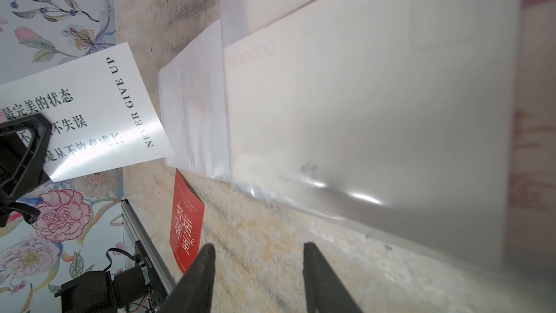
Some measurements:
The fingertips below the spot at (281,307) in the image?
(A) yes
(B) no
B
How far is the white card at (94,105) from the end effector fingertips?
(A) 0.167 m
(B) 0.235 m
A
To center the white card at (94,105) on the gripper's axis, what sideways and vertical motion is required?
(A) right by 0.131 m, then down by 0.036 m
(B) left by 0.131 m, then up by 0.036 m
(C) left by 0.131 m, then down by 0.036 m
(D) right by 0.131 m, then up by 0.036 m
B
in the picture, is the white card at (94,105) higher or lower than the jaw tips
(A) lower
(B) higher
B
